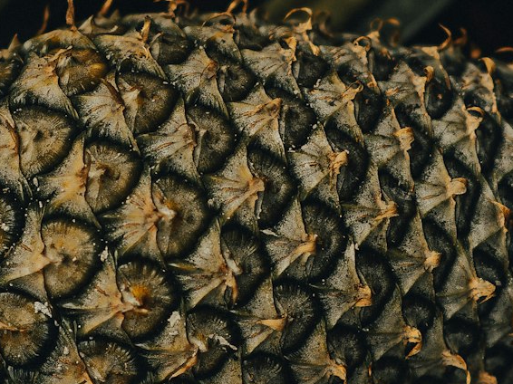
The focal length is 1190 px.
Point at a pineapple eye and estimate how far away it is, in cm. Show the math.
Location: (180, 215)
Endpoints: (173, 172), (181, 256)
Apparent span = sqrt((181 - 173)**2 + (256 - 172)**2) = 84 px
True span ~ 2.3 cm
Depth = focal length * true span / apparent span = 1190 * 2.3 / 84 = 32.6 cm
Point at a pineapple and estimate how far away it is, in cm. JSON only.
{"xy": [257, 242], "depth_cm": 32.6}
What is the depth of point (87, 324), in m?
0.316
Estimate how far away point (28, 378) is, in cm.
32.4
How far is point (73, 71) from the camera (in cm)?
32.8
